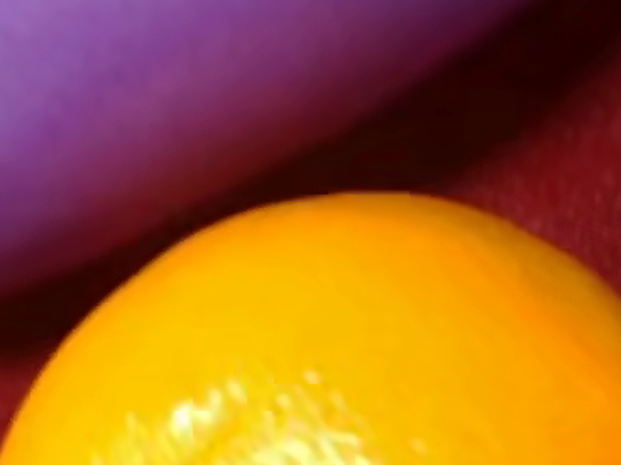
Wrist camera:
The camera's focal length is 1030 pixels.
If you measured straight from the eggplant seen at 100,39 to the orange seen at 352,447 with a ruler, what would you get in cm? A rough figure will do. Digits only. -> 5
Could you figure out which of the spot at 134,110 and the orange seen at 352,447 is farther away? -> spot at 134,110
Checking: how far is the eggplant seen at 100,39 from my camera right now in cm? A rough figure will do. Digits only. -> 10
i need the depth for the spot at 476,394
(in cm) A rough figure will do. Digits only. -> 8
